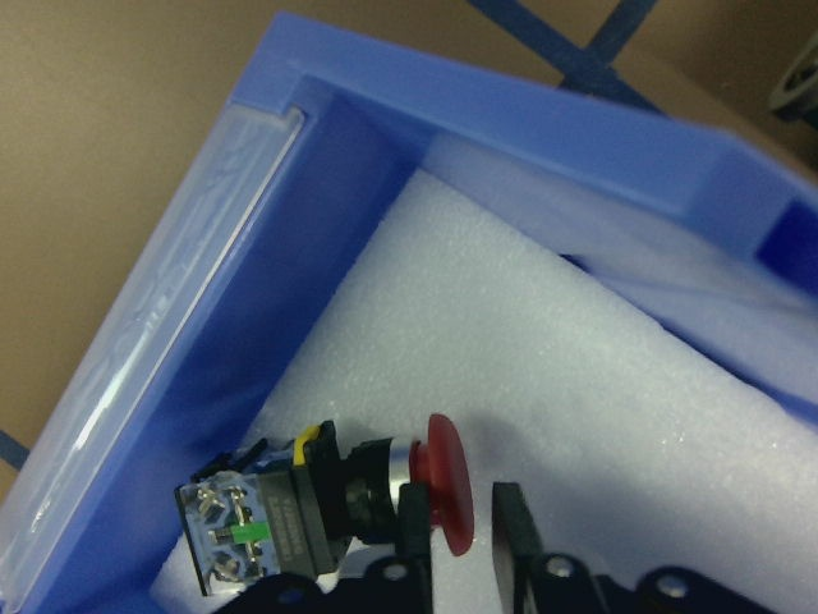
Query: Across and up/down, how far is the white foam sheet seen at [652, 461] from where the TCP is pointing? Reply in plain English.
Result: 6.2 centimeters to the right and 0.8 centimeters up in the gripper's frame.
